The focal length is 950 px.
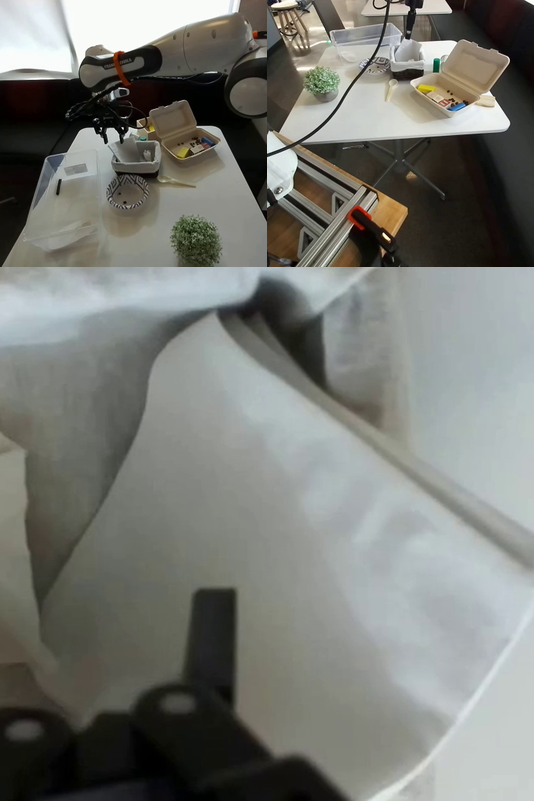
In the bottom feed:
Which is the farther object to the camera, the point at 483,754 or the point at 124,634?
the point at 483,754

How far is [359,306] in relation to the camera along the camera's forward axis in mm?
193

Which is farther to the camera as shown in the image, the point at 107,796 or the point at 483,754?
the point at 483,754

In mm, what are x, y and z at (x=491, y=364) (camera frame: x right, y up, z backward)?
(65, 49, -281)

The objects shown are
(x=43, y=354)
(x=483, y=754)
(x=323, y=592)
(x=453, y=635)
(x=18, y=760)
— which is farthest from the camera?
(x=483, y=754)

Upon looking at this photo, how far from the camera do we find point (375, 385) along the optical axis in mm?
196

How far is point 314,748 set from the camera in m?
0.20

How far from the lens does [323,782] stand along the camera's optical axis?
0.326ft

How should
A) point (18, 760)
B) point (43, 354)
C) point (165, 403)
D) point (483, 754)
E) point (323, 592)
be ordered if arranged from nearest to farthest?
point (18, 760) < point (323, 592) < point (165, 403) < point (43, 354) < point (483, 754)

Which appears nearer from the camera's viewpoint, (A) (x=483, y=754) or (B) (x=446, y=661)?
(B) (x=446, y=661)

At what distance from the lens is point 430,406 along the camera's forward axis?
0.28 metres

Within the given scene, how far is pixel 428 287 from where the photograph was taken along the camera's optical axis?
10.97 inches

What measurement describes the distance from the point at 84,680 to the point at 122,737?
14.8 cm

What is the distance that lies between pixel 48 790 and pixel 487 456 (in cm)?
20.4

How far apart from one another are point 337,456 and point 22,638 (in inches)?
4.70

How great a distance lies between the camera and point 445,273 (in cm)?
27.8

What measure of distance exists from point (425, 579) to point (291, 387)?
5.2cm

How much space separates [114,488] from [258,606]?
72 mm

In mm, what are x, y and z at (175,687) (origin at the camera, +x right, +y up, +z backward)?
(-13, -21, -129)

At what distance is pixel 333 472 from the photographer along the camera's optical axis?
0.20 metres

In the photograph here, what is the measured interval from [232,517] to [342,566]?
0.119ft

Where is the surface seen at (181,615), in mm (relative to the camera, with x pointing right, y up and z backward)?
(-21, -21, -236)

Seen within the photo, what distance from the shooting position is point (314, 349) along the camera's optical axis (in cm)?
20.4
